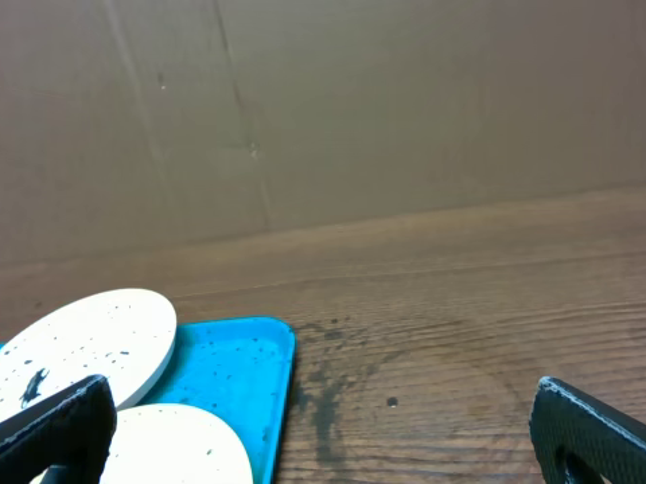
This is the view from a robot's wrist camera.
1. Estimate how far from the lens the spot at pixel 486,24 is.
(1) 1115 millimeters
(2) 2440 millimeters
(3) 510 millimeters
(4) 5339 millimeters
3
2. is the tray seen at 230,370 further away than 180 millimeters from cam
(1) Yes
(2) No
1
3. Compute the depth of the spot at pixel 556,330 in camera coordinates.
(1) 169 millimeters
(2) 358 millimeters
2
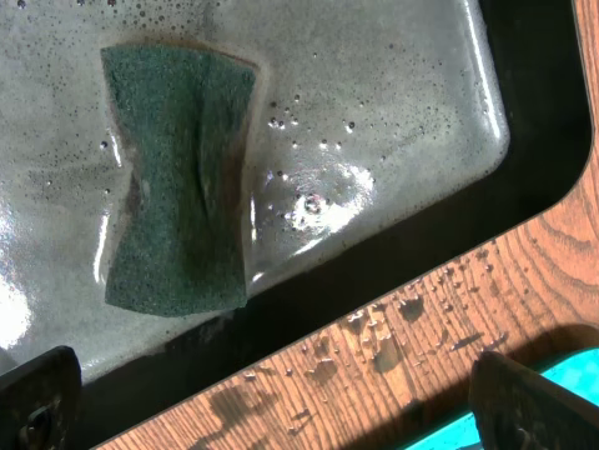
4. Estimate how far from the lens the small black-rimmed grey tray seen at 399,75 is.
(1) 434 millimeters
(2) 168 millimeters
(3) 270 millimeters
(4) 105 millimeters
2
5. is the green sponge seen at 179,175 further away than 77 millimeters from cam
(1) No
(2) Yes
2
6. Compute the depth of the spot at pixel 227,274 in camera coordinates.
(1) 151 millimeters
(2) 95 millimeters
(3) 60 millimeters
1
